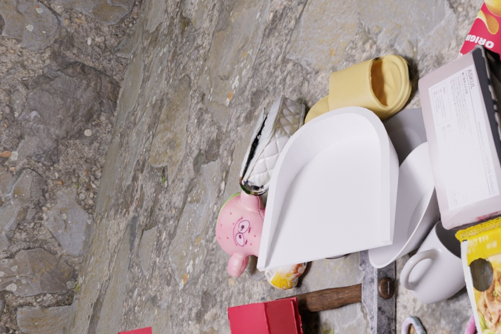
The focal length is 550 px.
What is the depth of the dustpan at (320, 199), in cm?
77.7
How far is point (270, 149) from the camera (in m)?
0.990
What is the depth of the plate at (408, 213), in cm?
70.6
